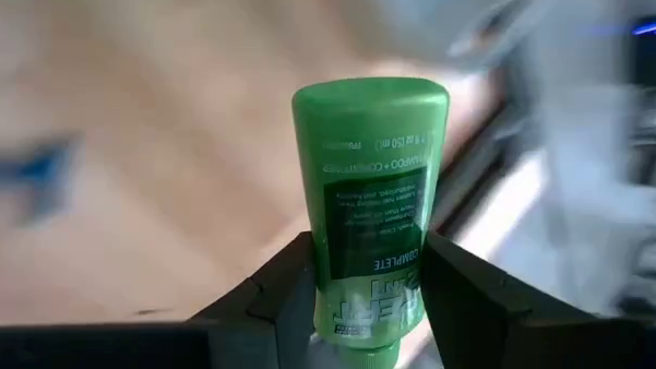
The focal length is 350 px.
Operator: Between the point at (289, 253) and the green bottle seen at (371, 205), how far is it?
Robot: 0.9 inches
Operator: In three-dimensional space, how far apart are the point at (371, 324) and the point at (118, 319)?
Robot: 7.6 inches
Operator: When you look at this picture and think about how far things are from the camera, which would you say is nearer, the green bottle seen at (371, 205) or the point at (118, 319)?
Robot: The green bottle seen at (371, 205)
Operator: Distance of the point at (453, 272) from the lens?
Robot: 3.0 inches
Operator: What's the 3D distance the point at (469, 32) to the point at (242, 107)?
Robot: 7.1 inches
Operator: camera to the point at (508, 118) distance pls
Robot: 15.6 inches
